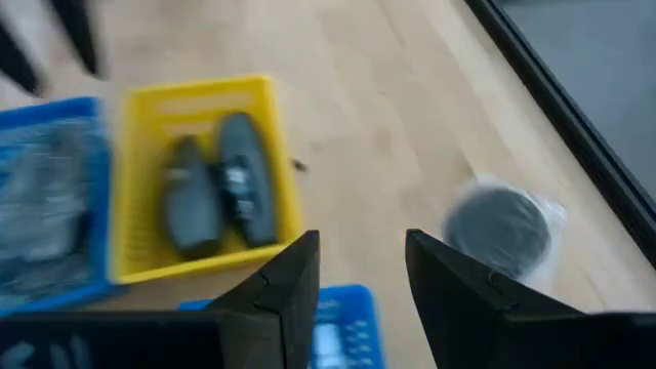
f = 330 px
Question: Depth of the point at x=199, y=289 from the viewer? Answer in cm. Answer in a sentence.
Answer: Along the camera's viewing axis, the point at x=199, y=289 is 24.5 cm out.

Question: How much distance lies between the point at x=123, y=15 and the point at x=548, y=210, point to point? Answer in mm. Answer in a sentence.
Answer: Going straight from the point at x=123, y=15 to the point at x=548, y=210 covers 494 mm.

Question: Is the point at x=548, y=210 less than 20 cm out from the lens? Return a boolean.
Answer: False

